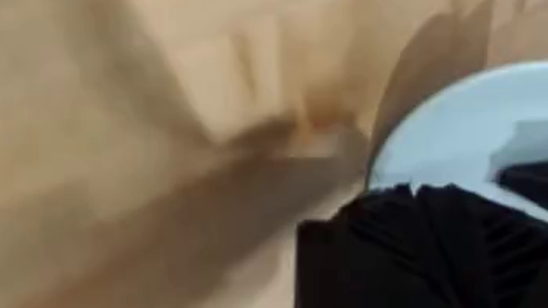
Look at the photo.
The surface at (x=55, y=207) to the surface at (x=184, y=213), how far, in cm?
About 3.9cm.
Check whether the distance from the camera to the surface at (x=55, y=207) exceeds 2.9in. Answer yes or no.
Yes.
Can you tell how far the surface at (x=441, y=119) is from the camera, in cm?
About 21.3cm.
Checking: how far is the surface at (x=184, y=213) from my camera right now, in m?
About 0.150m.
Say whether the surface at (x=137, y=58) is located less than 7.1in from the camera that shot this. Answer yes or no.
Yes.
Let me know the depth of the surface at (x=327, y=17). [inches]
About 6.4in.
